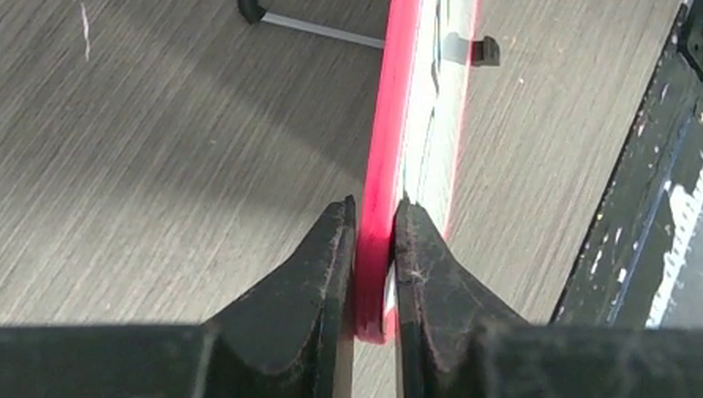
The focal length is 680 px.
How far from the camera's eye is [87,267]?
0.323 metres

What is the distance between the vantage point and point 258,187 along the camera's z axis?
0.369 metres

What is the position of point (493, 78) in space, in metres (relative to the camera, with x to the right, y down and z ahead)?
(0.099, -0.084, 0.463)

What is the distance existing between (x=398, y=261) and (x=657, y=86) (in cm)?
53.3

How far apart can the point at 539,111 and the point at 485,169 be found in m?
0.069

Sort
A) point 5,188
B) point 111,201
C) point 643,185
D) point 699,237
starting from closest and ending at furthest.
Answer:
1. point 5,188
2. point 111,201
3. point 643,185
4. point 699,237

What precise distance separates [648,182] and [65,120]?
18.32 inches

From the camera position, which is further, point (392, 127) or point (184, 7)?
point (184, 7)

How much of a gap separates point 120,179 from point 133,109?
34mm

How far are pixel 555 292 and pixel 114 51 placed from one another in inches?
14.06

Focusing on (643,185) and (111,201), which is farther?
(643,185)

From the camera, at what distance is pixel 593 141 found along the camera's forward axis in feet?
1.739

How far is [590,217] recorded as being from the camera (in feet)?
1.753

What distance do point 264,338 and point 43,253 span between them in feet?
0.876

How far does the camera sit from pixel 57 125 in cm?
31.0

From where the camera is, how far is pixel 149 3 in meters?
0.327

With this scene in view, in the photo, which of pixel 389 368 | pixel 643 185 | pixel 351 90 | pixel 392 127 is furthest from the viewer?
pixel 643 185

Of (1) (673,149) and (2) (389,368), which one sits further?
(1) (673,149)

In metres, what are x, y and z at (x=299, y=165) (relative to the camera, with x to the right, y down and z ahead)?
(-0.029, -0.019, 0.382)

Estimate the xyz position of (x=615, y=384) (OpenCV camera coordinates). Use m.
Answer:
(0.013, 0.009, 0.033)

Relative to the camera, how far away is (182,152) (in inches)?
13.54

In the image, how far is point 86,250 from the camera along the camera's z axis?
12.70 inches

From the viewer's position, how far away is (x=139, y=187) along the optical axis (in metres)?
0.333
